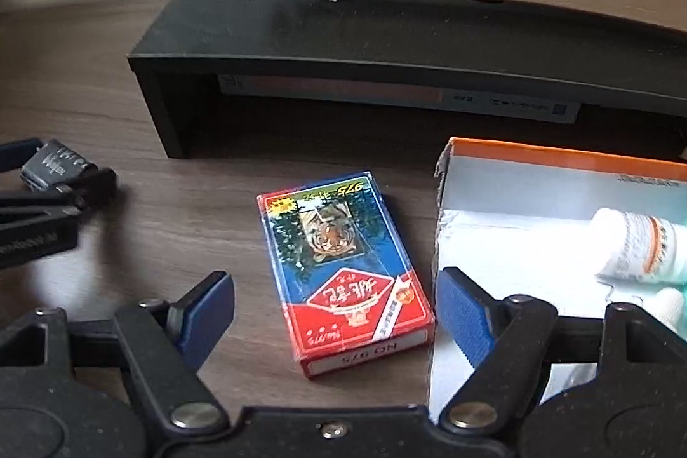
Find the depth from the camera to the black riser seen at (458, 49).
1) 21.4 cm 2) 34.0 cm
1
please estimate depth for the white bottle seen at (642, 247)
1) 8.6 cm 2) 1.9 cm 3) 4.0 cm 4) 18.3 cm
4
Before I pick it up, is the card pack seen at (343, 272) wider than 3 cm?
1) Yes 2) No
1
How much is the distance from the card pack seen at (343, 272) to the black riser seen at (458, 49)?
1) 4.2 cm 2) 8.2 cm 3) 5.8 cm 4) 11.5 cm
4
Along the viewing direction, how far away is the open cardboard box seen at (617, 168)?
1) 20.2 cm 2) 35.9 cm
1
